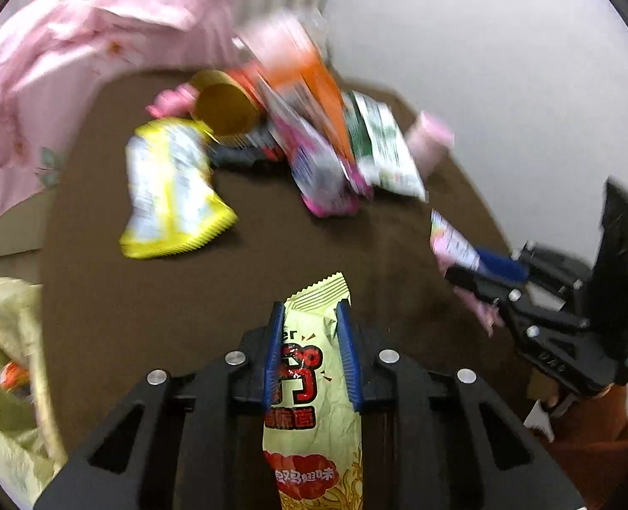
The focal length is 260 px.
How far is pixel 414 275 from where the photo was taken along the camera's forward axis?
21.6 centimetres

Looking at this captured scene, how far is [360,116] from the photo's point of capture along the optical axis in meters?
0.257

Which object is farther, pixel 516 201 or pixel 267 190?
pixel 516 201

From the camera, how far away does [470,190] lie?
0.333 meters

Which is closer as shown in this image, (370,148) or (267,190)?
(267,190)

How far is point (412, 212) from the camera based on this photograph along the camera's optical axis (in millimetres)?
256

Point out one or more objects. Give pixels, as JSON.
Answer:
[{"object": "trash bag", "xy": [5, 358]}]

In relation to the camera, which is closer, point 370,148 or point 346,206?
point 346,206

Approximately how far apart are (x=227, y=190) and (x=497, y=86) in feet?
2.629

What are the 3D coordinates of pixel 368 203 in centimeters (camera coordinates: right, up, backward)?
(5.2, 4.8, -23.8)

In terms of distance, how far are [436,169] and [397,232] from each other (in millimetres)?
166

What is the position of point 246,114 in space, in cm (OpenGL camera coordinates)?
(-5.6, 11.7, -18.8)

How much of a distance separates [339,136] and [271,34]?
0.104 metres

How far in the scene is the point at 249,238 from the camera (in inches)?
7.11

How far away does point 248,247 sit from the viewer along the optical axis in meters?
0.177

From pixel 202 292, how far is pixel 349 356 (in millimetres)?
109

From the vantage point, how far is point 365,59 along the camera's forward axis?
1040 mm

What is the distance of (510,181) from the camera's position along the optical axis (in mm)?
550
